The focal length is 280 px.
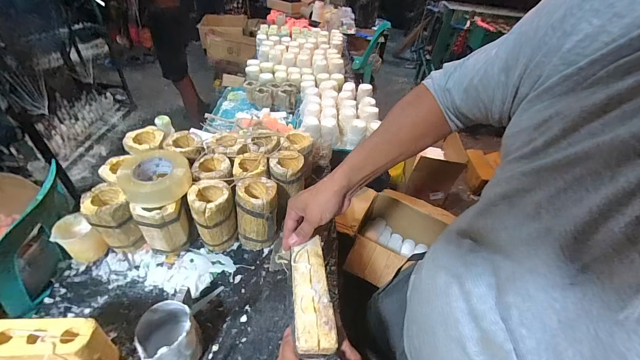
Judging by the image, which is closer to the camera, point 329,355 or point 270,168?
point 329,355

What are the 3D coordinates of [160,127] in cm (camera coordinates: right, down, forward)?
(-48.6, -15.9, 85.3)

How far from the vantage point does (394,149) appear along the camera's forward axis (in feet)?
1.462

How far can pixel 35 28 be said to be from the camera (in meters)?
1.439

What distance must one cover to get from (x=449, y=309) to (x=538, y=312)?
0.098 meters

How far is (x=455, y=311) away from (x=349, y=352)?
5.95 inches

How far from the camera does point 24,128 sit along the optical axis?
148.5cm

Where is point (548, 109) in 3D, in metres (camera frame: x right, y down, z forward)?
(0.187, -0.057, 0.230)

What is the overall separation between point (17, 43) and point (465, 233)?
83.41 inches

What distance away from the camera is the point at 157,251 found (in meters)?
0.651

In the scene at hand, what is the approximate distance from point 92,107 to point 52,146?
42.9 centimetres

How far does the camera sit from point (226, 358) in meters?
0.522

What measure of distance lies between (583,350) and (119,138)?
7.993 ft

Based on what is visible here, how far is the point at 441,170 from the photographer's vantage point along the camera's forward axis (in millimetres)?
1439

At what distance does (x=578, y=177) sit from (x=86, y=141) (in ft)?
7.877

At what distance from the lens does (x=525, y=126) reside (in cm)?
25.2

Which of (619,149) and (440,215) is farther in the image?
(440,215)

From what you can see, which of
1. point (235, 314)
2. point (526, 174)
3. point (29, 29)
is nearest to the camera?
point (526, 174)

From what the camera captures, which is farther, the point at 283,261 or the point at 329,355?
the point at 283,261

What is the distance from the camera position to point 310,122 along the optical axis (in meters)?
1.002

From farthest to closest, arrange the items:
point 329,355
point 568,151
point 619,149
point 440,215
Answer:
1. point 440,215
2. point 329,355
3. point 568,151
4. point 619,149

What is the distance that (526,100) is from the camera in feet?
0.833

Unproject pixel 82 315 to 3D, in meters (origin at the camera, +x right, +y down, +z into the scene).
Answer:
(-0.463, 0.264, 0.547)
